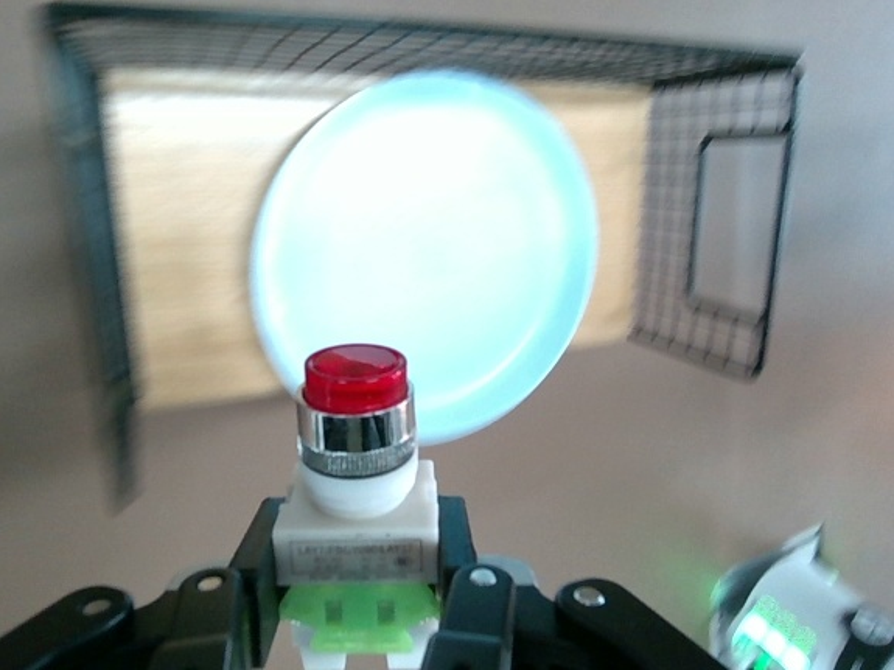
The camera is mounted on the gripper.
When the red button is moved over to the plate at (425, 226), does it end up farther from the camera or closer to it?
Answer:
farther
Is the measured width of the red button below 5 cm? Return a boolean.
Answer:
true
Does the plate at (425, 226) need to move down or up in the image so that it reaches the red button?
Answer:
down
